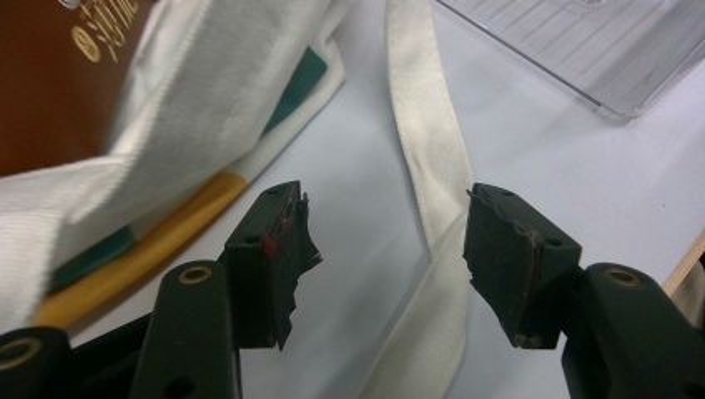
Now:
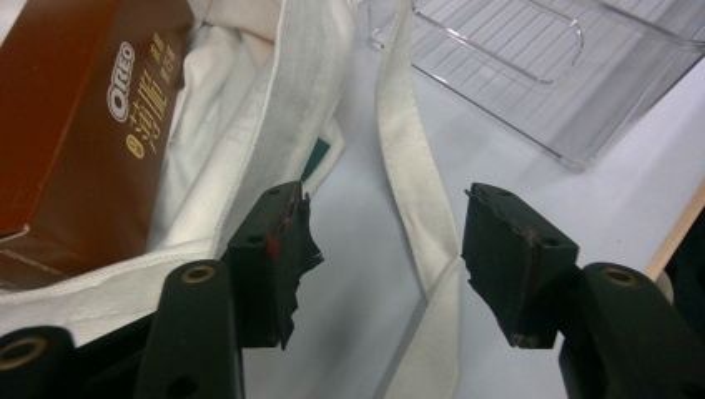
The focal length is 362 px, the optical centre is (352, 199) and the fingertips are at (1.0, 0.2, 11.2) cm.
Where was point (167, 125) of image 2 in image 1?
[135, 36]
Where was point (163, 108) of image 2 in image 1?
[132, 16]
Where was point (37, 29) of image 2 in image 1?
out of view
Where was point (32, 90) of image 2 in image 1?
out of view
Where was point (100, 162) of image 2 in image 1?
[32, 46]
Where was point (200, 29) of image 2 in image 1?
out of view
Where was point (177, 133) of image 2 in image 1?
[148, 50]
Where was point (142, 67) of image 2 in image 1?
out of view
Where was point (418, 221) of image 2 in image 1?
[426, 165]
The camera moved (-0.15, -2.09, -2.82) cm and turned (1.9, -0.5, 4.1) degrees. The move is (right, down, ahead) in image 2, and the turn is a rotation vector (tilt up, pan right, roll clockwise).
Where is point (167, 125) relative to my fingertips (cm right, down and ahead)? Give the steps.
In image 1: (135, 36)
Lens distortion: small
Corrected for the turn = (135, 36) rotated by (-1.9, 0.5, -4.1) degrees = (132, 66)
Shift in y = 66 − 125 = -59 px
Pixels from centre = 66 − 199 = -133 px
Depth = (focal length × move down − pixels from centre × move ahead) ÷ shift = (362 × (-2.09) − (-133) × (-2.82)) ÷ (-59) = (-756.58 − 375.06) ÷ (-59) = -1131.64 ÷ (-59) = 19.2 cm
Right of the camera = (x − centre x) × depth ÷ focal length = (167 − 352) × 19.2 ÷ 362 = -9.8 cm
Down from the camera = (y − centre y) × depth ÷ focal length = (125 − 199) × 19.2 ÷ 362 = -3.9 cm
Offset = (right, down, depth) − fingertips = (-9.8, -3.9, 19.2) − (1.0, 0.2, 11.2) = (-10.8, -4.1, 8.0) cm
Between the fingers? no
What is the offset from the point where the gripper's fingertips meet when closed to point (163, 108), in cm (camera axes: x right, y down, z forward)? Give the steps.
In image 1: (132, 16)
Lens distortion: small
Corrected for the turn = (132, 16) rotated by (-1.9, 0.5, -4.1) degrees = (128, 47)
Shift in y = 47 − 108 = -61 px
Pixels from centre = 47 − 199 = -152 px
Depth = (focal length × move down − pixels from centre × move ahead) ÷ shift = (362 × (-2.09) − (-152) × (-2.82)) ÷ (-61) = (-756.58 − 428.64) ÷ (-61) = -1185.22 ÷ (-61) = 19.4 cm
Right of the camera = (x − centre x) × depth ÷ focal length = (163 − 352) × 19.4 ÷ 362 = -10.1 cm
Down from the camera = (y − centre y) × depth ÷ focal length = (108 − 199) × 19.4 ÷ 362 = -4.9 cm
Offset = (right, down, depth) − fingertips = (-10.1, -4.9, 19.4) − (1.0, 0.2, 11.2) = (-11.1, -5.1, 8.2) cm
Between the fingers? no
